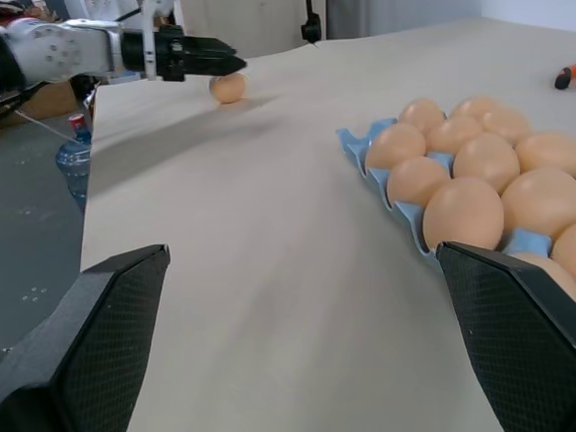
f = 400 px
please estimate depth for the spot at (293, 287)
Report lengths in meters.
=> 0.240
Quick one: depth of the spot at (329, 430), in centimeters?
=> 16.8
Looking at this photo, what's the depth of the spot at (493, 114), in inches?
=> 12.0
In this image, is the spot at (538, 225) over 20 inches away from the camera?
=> No
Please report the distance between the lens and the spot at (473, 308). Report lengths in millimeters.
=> 87
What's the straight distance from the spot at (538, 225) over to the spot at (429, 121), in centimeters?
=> 14.6
